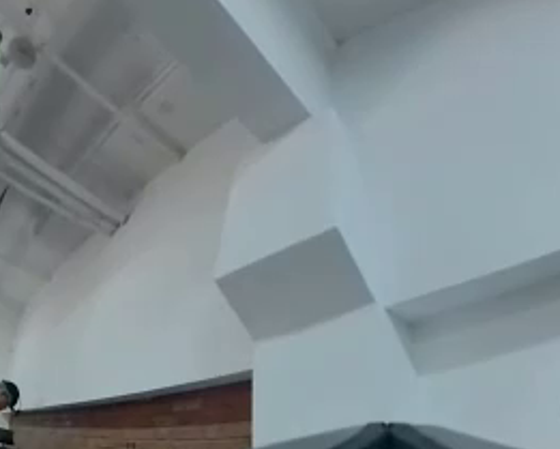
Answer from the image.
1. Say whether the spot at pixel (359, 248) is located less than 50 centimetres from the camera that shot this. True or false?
false
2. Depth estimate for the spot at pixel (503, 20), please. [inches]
40 inches
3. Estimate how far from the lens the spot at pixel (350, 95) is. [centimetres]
132 centimetres
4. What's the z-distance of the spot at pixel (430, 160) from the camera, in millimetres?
852 millimetres
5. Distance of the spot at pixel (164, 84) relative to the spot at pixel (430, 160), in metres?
1.83 metres
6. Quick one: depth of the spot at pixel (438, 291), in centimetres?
64 centimetres
